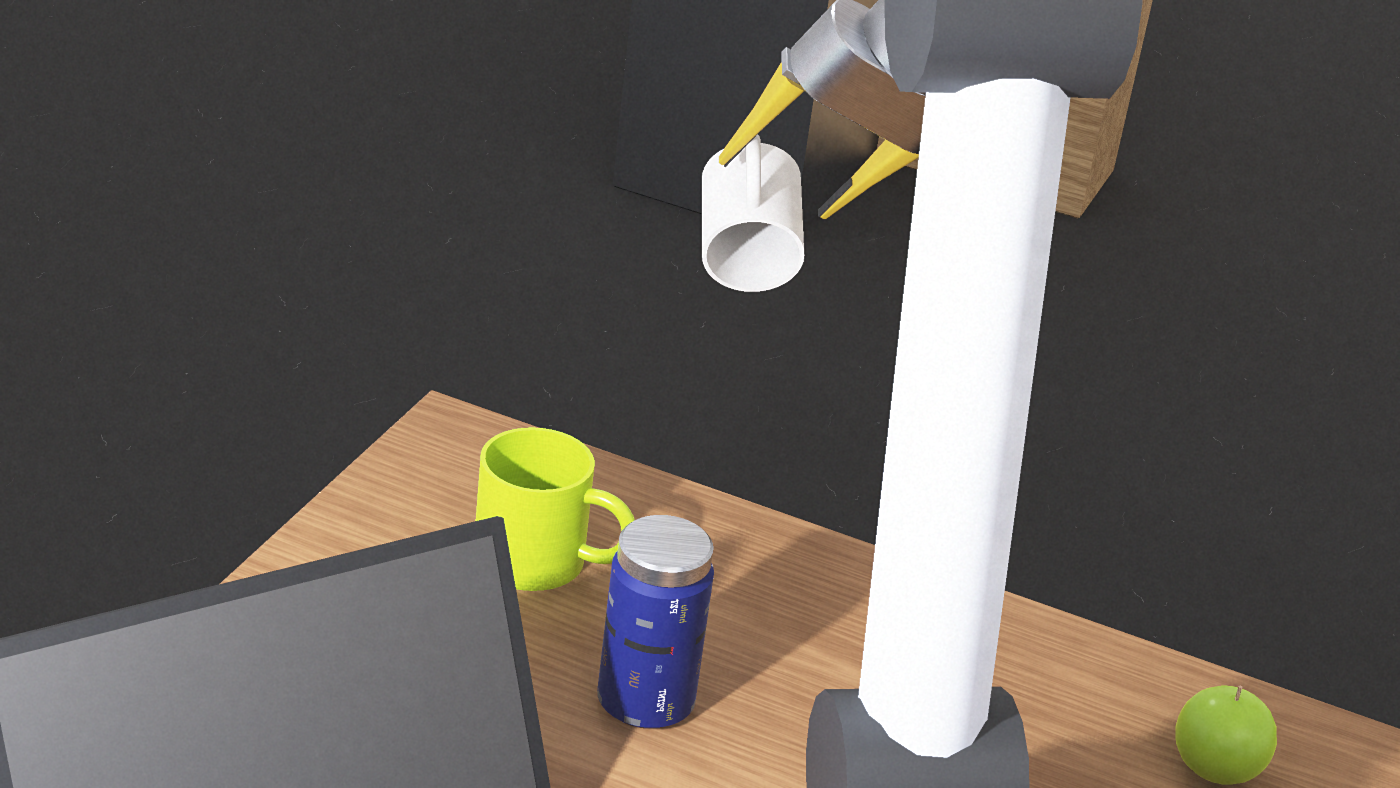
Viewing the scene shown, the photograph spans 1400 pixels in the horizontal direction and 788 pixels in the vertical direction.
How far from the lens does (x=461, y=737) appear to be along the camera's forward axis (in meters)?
1.352

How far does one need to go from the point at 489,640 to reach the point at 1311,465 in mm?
2031

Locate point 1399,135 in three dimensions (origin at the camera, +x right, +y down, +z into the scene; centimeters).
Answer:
(117.8, -43.5, 407.5)

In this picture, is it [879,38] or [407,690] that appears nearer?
[407,690]

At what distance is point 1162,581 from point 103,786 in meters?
1.872

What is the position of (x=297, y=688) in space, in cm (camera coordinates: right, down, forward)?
(-21.7, 15.9, 130.3)

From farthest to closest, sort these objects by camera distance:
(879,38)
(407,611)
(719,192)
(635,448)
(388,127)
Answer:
1. (388,127)
2. (635,448)
3. (719,192)
4. (879,38)
5. (407,611)

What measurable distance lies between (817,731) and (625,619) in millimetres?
178

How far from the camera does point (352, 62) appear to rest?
385.8 centimetres

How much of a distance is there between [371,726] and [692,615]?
8.50 inches

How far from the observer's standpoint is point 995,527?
1220 millimetres

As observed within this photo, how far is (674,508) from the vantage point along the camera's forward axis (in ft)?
5.532

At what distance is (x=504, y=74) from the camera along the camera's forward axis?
3.883 m

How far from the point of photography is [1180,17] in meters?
4.401

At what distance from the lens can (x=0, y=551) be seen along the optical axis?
270.8cm

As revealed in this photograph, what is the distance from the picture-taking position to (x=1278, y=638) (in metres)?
2.842

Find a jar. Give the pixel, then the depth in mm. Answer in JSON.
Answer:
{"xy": [656, 621], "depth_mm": 1434}

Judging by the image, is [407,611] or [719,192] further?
[719,192]
